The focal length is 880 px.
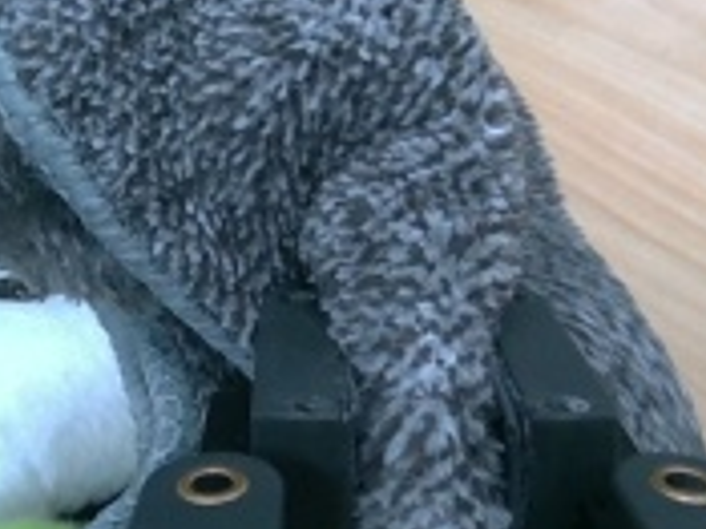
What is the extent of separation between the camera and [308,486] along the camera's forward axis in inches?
2.93

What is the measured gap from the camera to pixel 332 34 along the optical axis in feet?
0.301

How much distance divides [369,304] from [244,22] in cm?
3.2

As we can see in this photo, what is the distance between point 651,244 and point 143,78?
24.9 cm

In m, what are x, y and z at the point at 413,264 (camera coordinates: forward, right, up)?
(0.089, 0.006, 0.000)

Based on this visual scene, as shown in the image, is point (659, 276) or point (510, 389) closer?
point (510, 389)

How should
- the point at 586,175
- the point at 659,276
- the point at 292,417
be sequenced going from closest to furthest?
the point at 292,417, the point at 659,276, the point at 586,175

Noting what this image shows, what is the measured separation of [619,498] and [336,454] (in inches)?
0.92

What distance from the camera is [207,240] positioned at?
9.3 cm

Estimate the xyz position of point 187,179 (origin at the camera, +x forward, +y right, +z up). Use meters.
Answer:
(0.091, -0.017, 0.009)

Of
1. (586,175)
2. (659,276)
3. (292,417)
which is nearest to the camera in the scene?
(292,417)

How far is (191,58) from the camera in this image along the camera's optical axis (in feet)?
0.299

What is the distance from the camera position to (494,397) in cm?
8.3

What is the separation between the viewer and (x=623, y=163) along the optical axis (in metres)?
0.329

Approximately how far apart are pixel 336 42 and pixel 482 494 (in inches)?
1.87

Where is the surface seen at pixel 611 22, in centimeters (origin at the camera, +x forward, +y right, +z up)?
(37.7, 10.9, 10.2)

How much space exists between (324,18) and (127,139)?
0.024 m

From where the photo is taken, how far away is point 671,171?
12.75 inches

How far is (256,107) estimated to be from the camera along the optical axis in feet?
0.297

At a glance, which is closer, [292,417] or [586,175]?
[292,417]

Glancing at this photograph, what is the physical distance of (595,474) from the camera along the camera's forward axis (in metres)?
0.076

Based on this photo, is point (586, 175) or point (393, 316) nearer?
point (393, 316)
